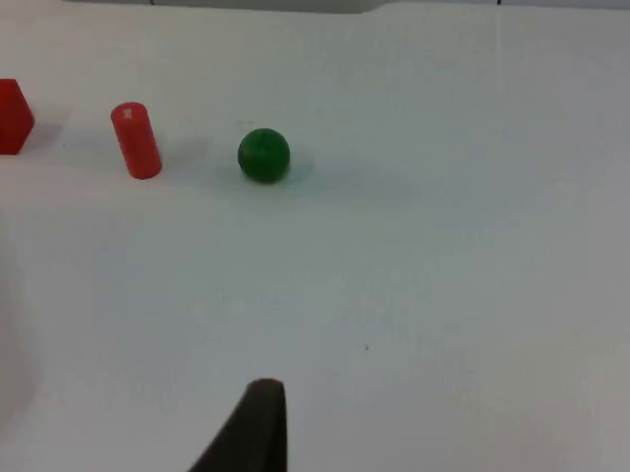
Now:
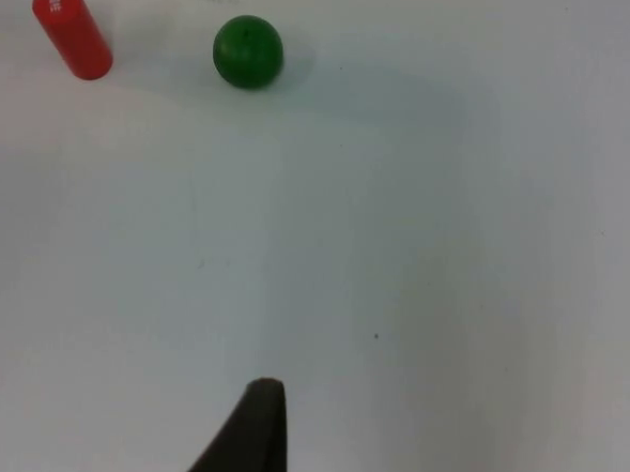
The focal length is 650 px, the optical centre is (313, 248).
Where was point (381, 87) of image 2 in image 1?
[365, 182]
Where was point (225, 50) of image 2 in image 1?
[246, 151]
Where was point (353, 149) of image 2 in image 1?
[344, 220]
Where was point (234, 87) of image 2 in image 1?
[253, 181]
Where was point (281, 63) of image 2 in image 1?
[289, 164]
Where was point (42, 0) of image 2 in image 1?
[118, 112]
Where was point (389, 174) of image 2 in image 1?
[373, 237]
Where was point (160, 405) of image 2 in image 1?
[182, 399]
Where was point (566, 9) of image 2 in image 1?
[503, 134]
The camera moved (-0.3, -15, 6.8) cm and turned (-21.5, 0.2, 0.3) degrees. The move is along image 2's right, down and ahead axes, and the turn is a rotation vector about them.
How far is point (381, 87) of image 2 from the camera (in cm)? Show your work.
Same point in image 1: (365, 182)
Lens distortion: small
Without the rotation = (365, 182) rotated by (21.5, -0.2, -0.3) degrees = (368, -88)
Disparity in y = -88 - 87 = -175 px
Pixels from centre = -88 - 248 = -336 px
Depth = (focal length × move down - pixels from centre × move ahead) / disparity = (650 × (-15) - (-336) × 6.8) / (-175) = (-9750 - (-2284.8)) / (-175) = -7465.2 / (-175) = 42.7 cm
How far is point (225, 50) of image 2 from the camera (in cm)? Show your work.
Same point in image 1: (246, 151)
Lens distortion: small
Without the rotation = (246, 151) rotated by (21.5, -0.2, -0.3) degrees = (233, -127)
Disparity in y = -127 - 50 = -177 px
Pixels from centre = -127 - 248 = -375 px
Depth = (focal length × move down - pixels from centre × move ahead) / disparity = (650 × (-15) - (-375) × 6.8) / (-177) = (-9750 - (-2550)) / (-177) = -7200 / (-177) = 40.7 cm
